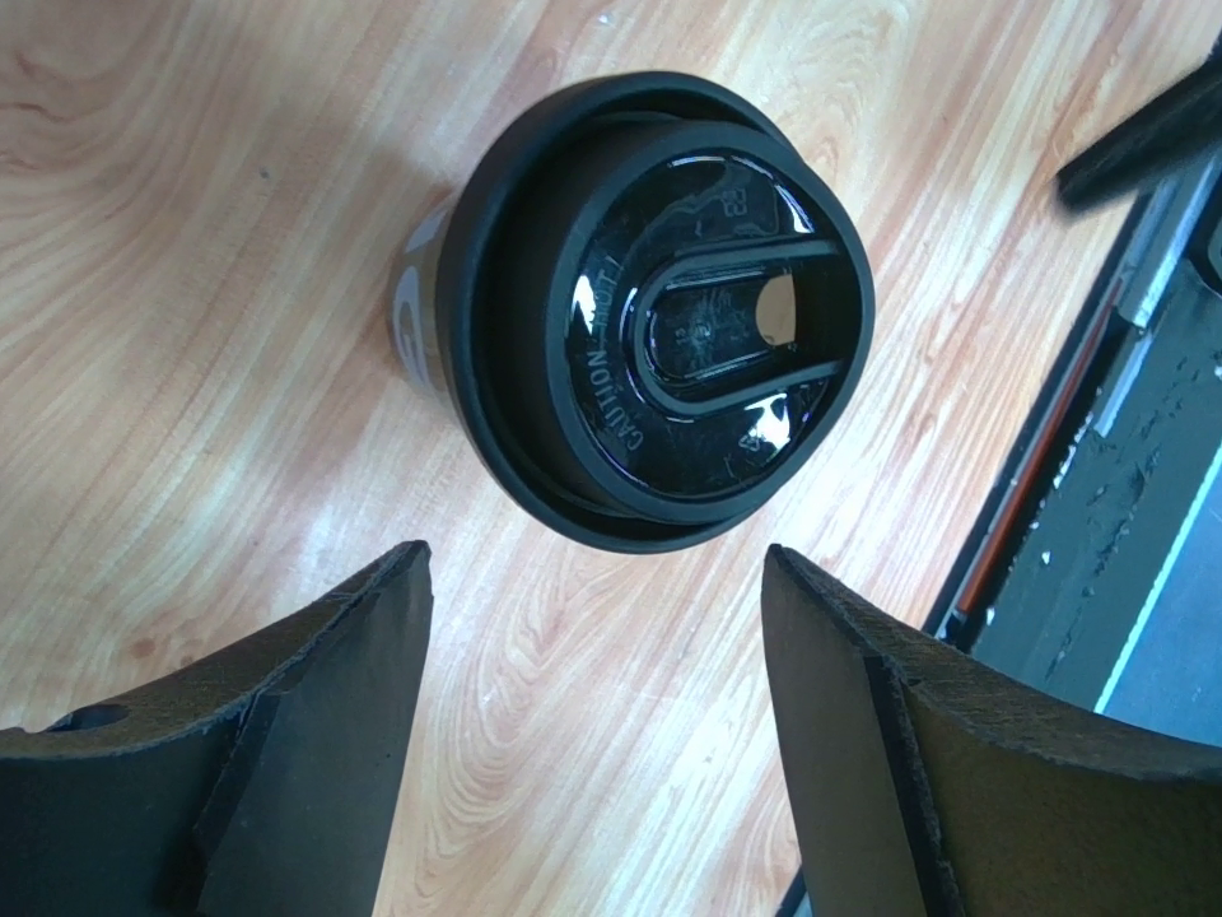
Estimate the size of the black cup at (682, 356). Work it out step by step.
Physical size ≈ 8.1 cm
Edge pixels: (496, 143), (788, 477)
Apparent size = √((788 − 496)² + (477 − 143)²) = 444 px
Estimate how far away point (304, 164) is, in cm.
20.6
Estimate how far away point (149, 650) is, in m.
0.210
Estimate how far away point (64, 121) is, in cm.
18.1
